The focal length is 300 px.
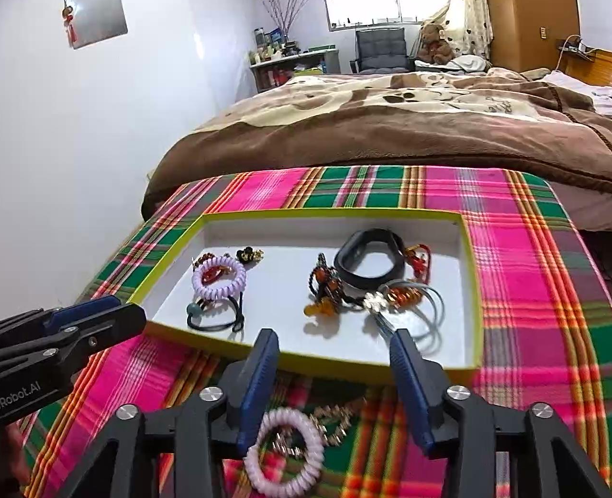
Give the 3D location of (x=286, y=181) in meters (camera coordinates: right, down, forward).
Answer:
(-0.029, -0.098, 0.421)

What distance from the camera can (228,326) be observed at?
229 millimetres

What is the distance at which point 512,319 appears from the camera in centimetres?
17.4

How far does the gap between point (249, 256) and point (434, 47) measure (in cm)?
270.4

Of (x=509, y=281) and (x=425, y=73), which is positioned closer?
(x=509, y=281)

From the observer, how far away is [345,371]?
162mm

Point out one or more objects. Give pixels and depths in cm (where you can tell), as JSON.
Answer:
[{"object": "pale coiled hair tie", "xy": [284, 457]}, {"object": "yellow-rimmed white tray", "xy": [475, 325], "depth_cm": 15.3}]

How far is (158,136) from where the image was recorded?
156.9 cm

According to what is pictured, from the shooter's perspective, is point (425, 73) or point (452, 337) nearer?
point (452, 337)

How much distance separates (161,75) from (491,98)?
1818mm

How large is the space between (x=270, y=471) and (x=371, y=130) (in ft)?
2.461

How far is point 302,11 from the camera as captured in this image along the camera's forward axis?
2.209m

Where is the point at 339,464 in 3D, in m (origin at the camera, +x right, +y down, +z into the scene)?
(0.016, 0.121, 0.134)

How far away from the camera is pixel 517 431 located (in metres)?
0.054

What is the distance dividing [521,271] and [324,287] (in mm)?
172

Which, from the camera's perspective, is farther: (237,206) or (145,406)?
(237,206)

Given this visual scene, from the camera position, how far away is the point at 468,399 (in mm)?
67

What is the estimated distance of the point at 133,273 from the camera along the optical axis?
13.07 inches
